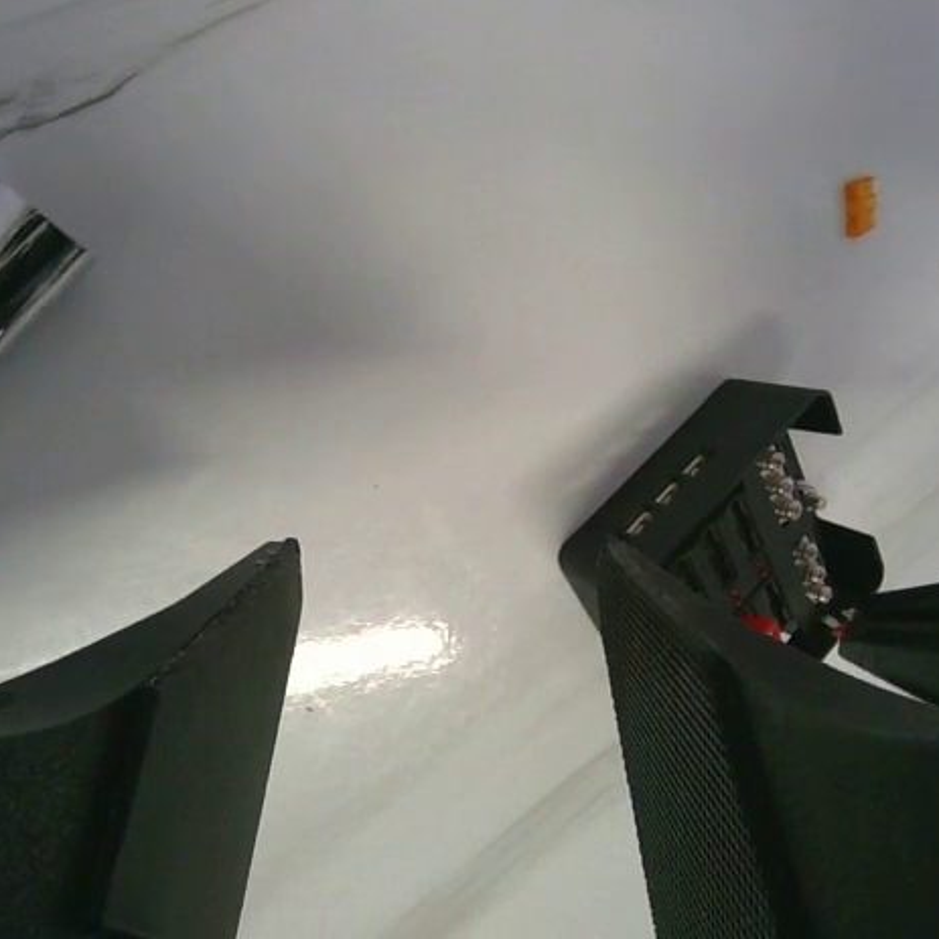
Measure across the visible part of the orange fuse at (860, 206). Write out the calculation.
Physical span ≈ 2.0 cm
Endpoints: (860, 177), (860, 236)
Span in pixels = 236 − 177 = 59 px
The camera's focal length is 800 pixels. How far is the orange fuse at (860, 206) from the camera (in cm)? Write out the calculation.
Distance = focal length × physical span ÷ span in pixels = 800 × 2.0 ÷ 59 = 27.1 cm
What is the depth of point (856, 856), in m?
0.058
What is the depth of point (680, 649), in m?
0.096
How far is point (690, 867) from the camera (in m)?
0.092
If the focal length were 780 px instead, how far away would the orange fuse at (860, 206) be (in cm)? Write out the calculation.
Distance = focal length × physical span ÷ span in pixels = 780 × 2.0 ÷ 59 = 26.4 cm
